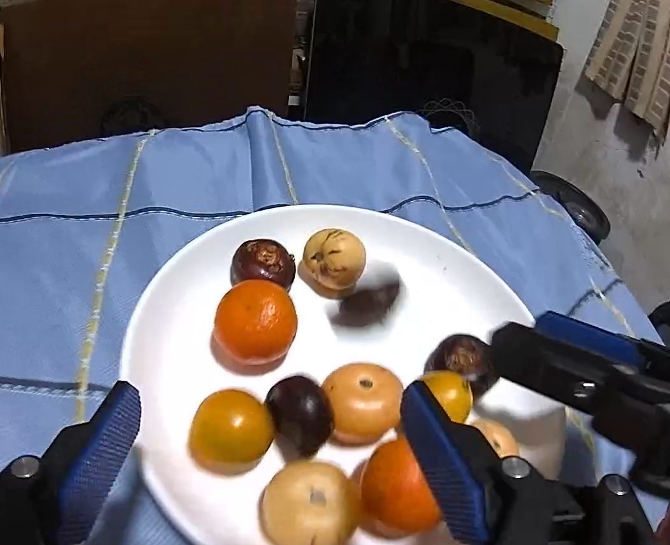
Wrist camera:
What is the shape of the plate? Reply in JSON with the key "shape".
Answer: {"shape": "round"}
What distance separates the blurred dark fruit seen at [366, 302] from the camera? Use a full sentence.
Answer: The estimated depth of the blurred dark fruit seen at [366, 302] from the camera is 27.2 centimetres.
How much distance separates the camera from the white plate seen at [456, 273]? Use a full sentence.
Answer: The white plate seen at [456, 273] appears at a camera distance of 28.9 centimetres.
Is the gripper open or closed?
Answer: Open
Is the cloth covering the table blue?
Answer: Yes, it's blue.
